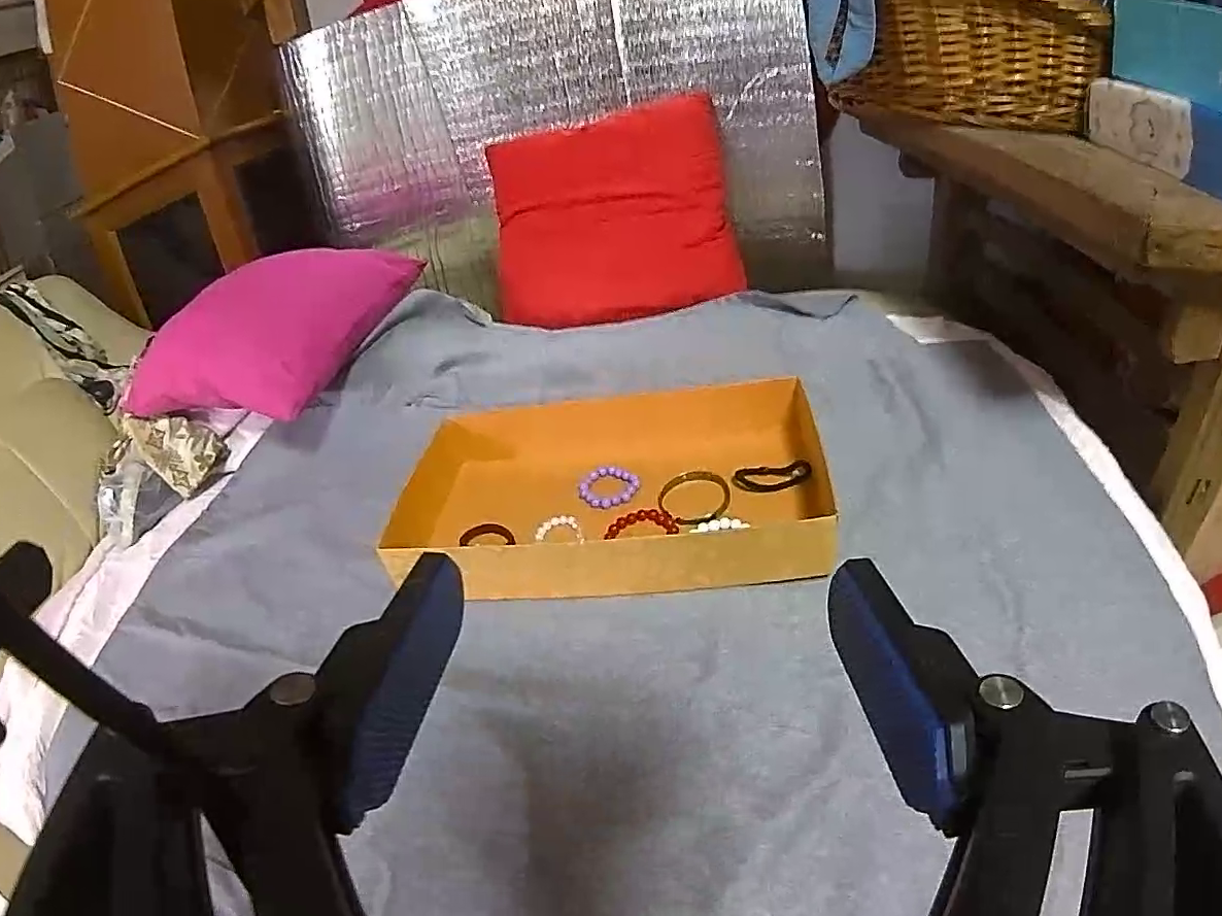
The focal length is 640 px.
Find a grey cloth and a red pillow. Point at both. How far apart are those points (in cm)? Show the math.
Grey cloth: at (632, 781), depth ≈ 34.2 cm
Red pillow: at (612, 208), depth ≈ 102.1 cm
Gap across the image ≈ 54.9 cm
Depth gap = 102.1 − 34.2 = 67.9 cm
Straight-line distance = √(gap across the image² + depth gap²) = √(54.9² + 67.9²) = 87.3 cm
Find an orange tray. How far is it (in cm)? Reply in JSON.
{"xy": [632, 574], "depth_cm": 46.2}
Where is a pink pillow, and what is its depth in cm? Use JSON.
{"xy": [271, 327], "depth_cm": 71.9}
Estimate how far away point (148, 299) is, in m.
1.025
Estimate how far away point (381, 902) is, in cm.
28.0
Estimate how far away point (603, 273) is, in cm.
99.7
